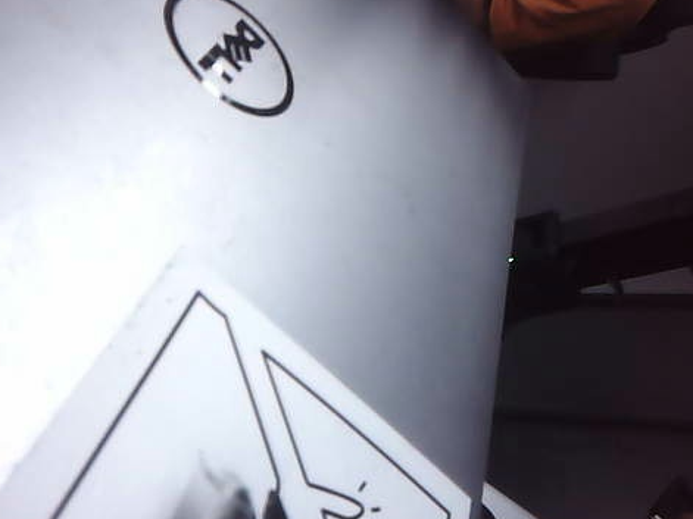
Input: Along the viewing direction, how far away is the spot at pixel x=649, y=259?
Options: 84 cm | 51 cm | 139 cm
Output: 51 cm
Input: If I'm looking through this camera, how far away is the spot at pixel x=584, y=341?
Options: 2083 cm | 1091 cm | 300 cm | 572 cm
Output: 300 cm
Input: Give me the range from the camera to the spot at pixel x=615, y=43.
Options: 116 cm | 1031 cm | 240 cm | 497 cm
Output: 116 cm
